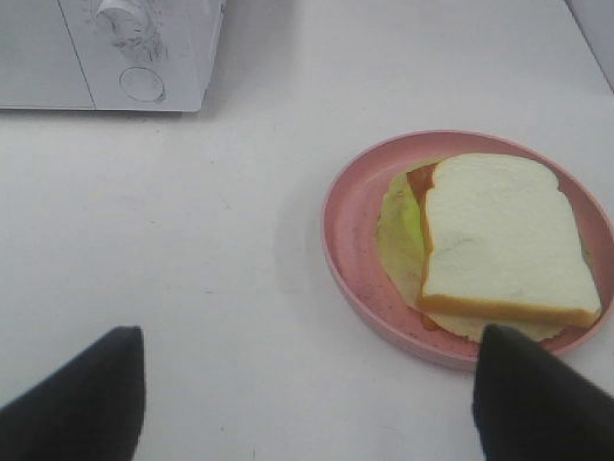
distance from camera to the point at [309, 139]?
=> roughly 52.4 centimeters
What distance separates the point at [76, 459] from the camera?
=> roughly 8.9 centimeters
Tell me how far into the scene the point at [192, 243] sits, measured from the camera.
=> roughly 44.9 centimeters
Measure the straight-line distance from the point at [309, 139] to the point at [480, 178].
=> roughly 16.7 centimeters
